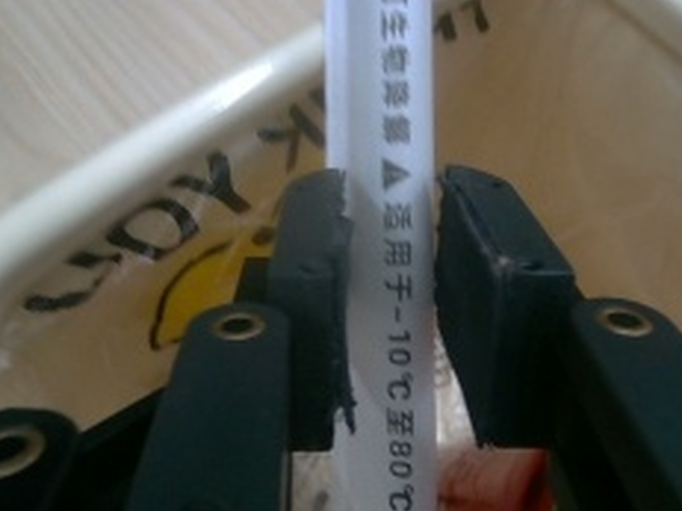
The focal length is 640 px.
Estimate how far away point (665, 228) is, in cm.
15.9
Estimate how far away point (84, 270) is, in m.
0.114
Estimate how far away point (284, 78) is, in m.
0.113
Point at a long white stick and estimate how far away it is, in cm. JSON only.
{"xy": [379, 4], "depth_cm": 9.8}
